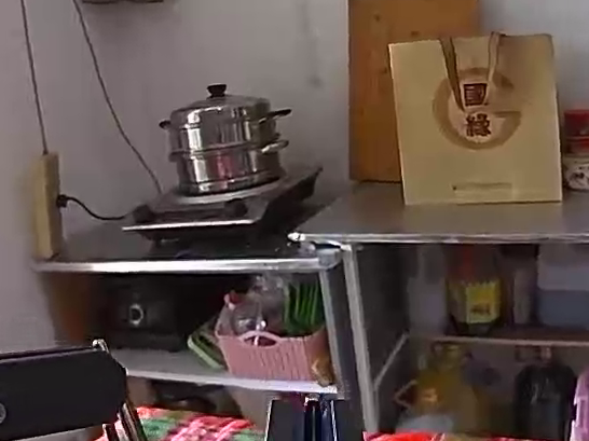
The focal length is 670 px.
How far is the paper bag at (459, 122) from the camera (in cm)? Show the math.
Actual size: about 30.6 cm
Opposite edges: (397, 128), (558, 114)
Size in pixels = sqrt((558 - 397)^2 + (128 - 114)^2) = 162 px
Distance from the camera = focal length * actual size / size in pixels = 670 * 30.6 / 162 = 126.6 cm
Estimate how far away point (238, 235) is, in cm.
129.5
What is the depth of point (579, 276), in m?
1.329
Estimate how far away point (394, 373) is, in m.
1.424
